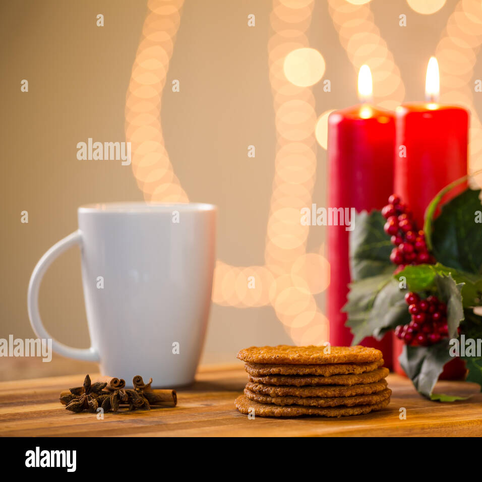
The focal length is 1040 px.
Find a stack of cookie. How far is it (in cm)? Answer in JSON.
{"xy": [313, 380], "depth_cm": 55.7}
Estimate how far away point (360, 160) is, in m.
0.694
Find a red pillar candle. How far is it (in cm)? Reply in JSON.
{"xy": [430, 162], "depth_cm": 67.2}
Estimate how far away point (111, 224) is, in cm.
62.4
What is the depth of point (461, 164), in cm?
67.7
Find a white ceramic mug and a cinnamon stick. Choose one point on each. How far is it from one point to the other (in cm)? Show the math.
White ceramic mug: pixel (140, 288), depth ≈ 62.8 cm
Cinnamon stick: pixel (155, 394), depth ≈ 59.6 cm
Difference in the image plane ≈ 6.1 cm
Depth difference = 62.8 - 59.6 = 3.2 cm
Straight-line distance = √(difference in the image plane² + depth difference²) = √(6.1² + 3.2²) = 6.9 cm
